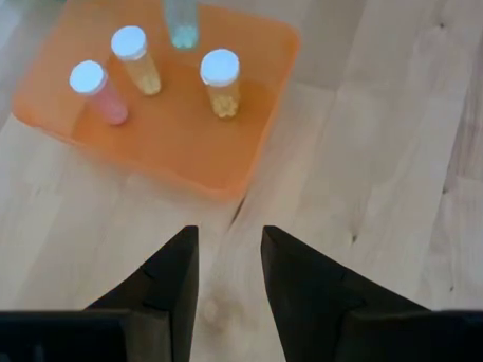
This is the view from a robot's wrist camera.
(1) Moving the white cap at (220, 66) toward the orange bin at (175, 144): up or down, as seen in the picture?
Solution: Down
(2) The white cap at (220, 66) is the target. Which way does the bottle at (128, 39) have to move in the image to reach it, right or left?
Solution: Right
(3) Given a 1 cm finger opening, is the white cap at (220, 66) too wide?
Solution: Yes
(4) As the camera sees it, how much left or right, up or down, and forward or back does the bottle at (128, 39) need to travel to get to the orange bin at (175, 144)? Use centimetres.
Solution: 3.3 cm to the right; 7.3 cm down; 4.4 cm forward
